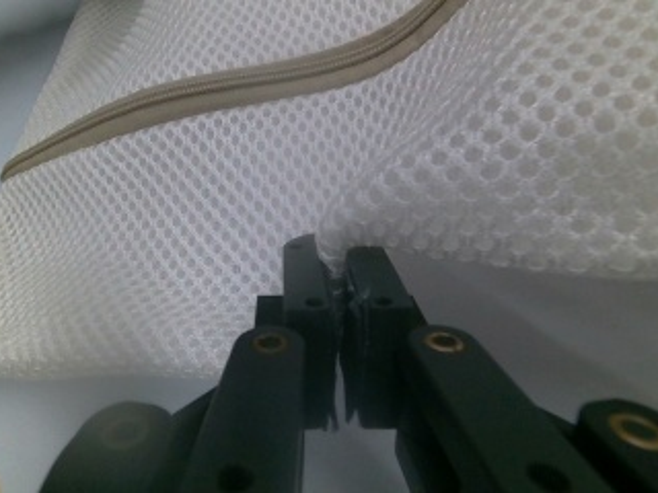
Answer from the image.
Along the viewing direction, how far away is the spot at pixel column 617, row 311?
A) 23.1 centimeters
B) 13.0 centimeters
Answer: B)
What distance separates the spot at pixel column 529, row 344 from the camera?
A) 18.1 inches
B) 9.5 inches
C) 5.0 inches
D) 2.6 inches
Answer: C)
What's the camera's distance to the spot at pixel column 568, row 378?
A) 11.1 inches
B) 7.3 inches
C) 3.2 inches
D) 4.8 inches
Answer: D)
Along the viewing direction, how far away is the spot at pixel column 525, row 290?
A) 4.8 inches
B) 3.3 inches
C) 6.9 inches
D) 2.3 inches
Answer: A)
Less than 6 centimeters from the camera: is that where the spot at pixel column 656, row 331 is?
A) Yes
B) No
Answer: B)
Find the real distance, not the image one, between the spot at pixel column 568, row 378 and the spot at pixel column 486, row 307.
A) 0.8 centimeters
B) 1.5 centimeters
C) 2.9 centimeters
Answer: C)
